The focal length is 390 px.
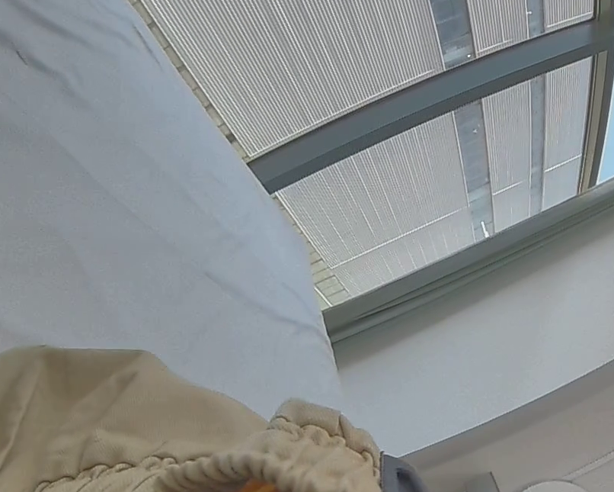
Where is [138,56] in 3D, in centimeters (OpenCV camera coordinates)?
(-40.8, -44.5, 86.5)

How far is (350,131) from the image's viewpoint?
1482 mm

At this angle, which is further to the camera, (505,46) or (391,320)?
(391,320)

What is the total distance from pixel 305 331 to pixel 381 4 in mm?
1117

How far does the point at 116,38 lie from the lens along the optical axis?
30.91 inches

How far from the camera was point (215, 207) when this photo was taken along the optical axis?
37.64 inches

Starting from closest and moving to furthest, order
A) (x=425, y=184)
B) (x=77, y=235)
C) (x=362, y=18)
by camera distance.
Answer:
(x=77, y=235), (x=362, y=18), (x=425, y=184)

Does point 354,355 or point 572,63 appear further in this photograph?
point 354,355

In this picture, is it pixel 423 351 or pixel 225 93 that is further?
pixel 423 351

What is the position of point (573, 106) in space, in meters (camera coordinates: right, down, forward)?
(1.285, -0.703, 1.612)

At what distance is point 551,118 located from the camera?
163.6 centimetres

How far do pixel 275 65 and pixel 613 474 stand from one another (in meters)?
2.824

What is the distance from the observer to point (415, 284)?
204.0 cm

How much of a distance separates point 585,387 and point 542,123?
4.875ft

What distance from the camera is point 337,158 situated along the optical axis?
150.1 centimetres

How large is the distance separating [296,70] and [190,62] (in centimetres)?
36.9

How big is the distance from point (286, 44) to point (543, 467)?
262.4 centimetres

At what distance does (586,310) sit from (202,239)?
1.982 m

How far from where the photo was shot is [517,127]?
163.0cm

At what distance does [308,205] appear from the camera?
5.602ft

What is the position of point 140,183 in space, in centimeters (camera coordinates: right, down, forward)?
(-29.4, -11.0, 67.7)

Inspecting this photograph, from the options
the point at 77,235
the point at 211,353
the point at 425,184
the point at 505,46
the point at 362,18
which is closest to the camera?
the point at 77,235

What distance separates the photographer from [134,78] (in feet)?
2.665
